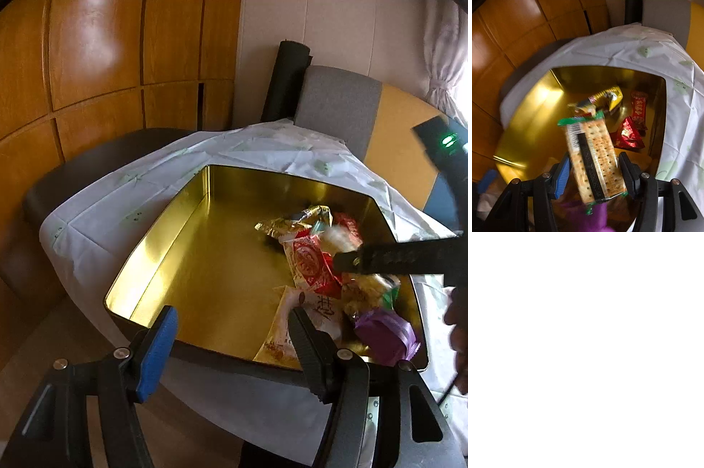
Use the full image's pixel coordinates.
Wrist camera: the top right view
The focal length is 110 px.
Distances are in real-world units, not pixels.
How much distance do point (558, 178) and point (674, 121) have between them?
199mm

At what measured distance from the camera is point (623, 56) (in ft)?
0.931

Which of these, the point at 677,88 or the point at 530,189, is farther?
the point at 677,88

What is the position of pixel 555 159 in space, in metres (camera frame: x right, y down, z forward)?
(-0.058, 0.075, 0.179)

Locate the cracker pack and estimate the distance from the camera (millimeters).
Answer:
(592, 157), 100 millimeters

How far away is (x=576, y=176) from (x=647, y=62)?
31.3 centimetres

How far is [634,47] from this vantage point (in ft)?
0.973

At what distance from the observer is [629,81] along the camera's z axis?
0.654 feet

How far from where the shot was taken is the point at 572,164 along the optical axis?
9.8 cm

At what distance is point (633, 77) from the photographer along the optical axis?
0.610 ft

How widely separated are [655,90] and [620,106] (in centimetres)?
7.7

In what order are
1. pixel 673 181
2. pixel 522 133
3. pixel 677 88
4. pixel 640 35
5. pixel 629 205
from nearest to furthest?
pixel 673 181
pixel 629 205
pixel 677 88
pixel 522 133
pixel 640 35

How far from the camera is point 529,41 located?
0.564 m

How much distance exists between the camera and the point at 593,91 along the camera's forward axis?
0.238 meters

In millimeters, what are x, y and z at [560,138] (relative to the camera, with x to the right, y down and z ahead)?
(-52, 42, 202)

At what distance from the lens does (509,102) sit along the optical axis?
345mm

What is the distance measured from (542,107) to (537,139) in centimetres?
8.7

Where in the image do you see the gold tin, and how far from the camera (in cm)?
[530, 114], 24.9 cm

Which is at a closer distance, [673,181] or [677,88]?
[673,181]
